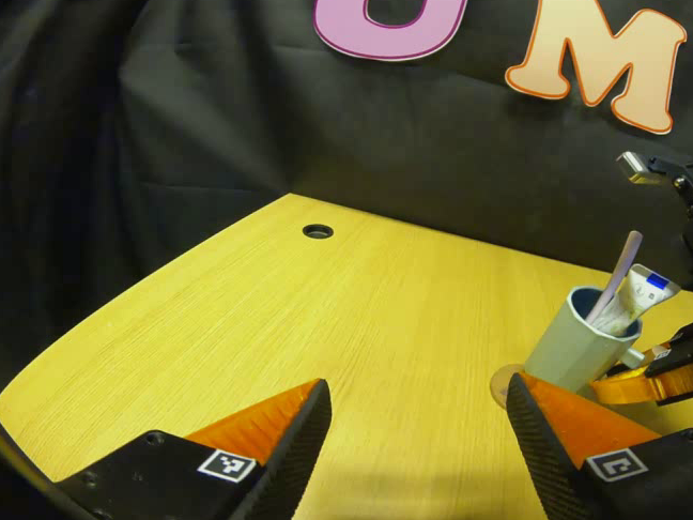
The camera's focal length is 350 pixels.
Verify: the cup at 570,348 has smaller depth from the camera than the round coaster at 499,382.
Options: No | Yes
Yes
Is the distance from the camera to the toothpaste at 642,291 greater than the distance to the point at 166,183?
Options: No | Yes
No
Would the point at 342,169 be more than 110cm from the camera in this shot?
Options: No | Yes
No
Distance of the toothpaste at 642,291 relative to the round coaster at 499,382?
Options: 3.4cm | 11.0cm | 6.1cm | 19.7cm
19.7cm
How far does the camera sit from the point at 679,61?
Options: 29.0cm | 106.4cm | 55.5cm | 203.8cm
29.0cm
